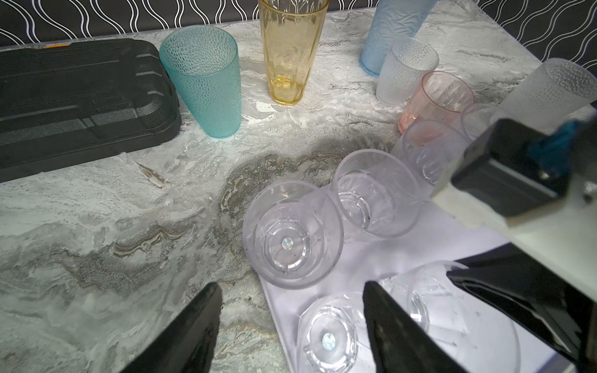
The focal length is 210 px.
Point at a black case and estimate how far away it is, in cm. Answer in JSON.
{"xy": [90, 101], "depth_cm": 23.6}
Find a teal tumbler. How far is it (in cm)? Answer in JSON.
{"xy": [200, 49], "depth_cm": 25.1}
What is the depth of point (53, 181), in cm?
26.1
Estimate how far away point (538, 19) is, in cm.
50.9
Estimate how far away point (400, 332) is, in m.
0.071
